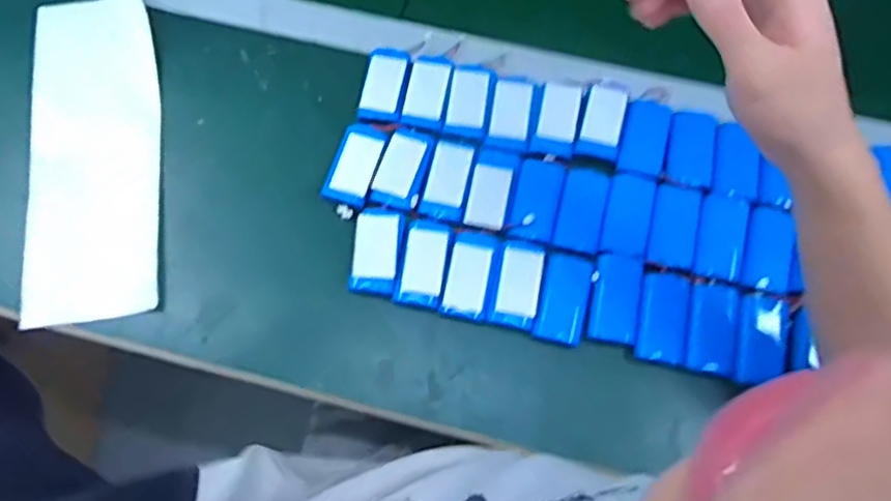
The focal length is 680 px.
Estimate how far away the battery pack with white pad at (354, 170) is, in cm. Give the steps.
Edges: (368, 125), (340, 203)
Physical span ≈ 6.9 cm
Span in the image = √((368 - 340)² + (203 - 125)²) = 83 px
Distance from the camera = focal length × physical span / span in the image = 680 × 6.9 / 83 = 56.5 cm
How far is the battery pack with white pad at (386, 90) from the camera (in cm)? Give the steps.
Edges: (393, 49), (375, 121)
Physical span ≈ 6.3 cm
Span in the image = √((393 - 375)² + (121 - 49)²) = 74 px
Distance from the camera = focal length × physical span / span in the image = 680 × 6.3 / 74 = 57.9 cm
